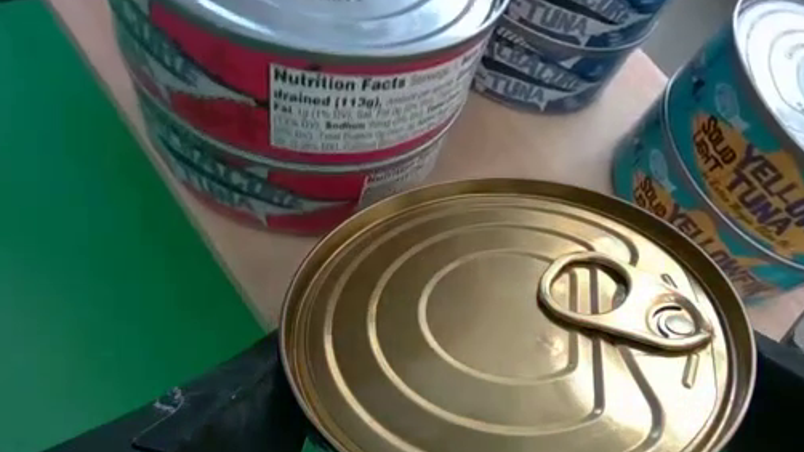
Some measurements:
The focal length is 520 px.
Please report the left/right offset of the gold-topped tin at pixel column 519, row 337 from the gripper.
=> Left: 0.002 m
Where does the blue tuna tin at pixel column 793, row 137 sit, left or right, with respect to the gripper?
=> Right
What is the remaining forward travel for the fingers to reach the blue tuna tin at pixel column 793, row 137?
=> 0.033 m
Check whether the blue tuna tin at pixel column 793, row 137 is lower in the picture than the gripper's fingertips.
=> No
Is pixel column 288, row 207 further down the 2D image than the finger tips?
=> No
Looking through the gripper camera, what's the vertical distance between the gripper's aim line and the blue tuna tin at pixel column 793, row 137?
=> Up: 0.041 m
